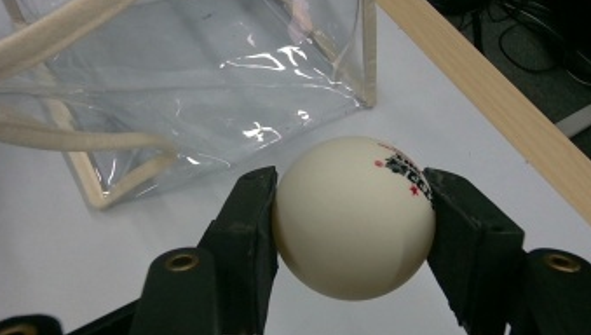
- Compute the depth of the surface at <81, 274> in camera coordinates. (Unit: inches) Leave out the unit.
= 9.8
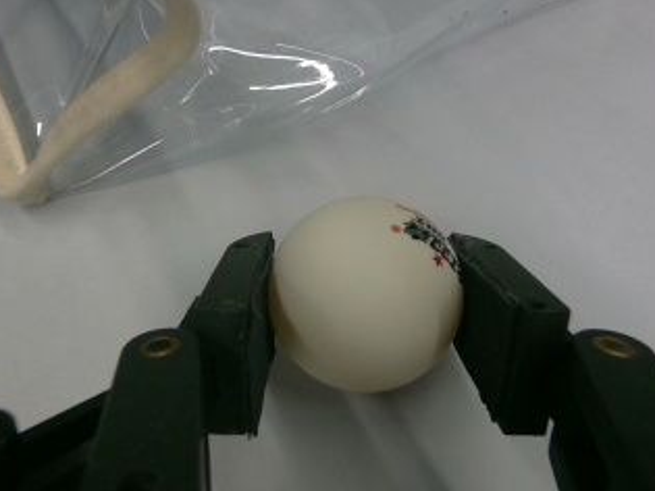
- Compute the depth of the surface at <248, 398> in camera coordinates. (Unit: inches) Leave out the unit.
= 2.7
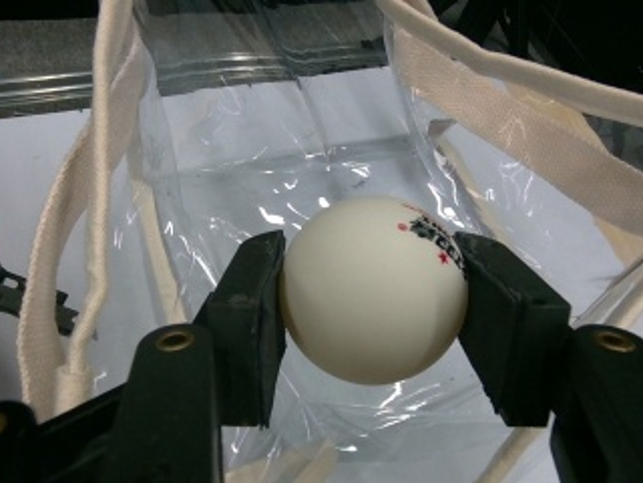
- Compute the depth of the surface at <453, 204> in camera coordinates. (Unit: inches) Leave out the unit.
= 13.5
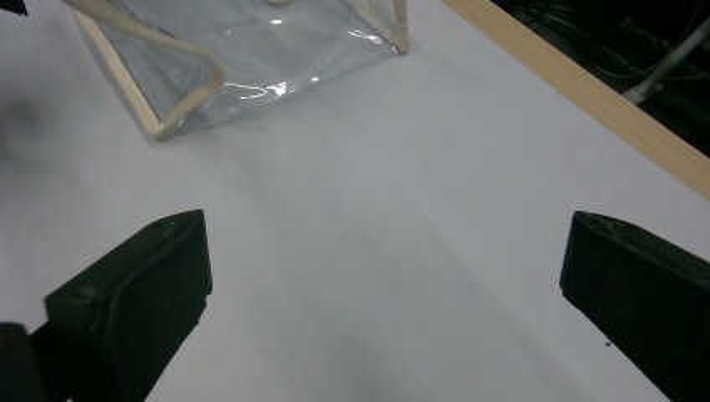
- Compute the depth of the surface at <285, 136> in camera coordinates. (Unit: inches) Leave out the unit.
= 11.3
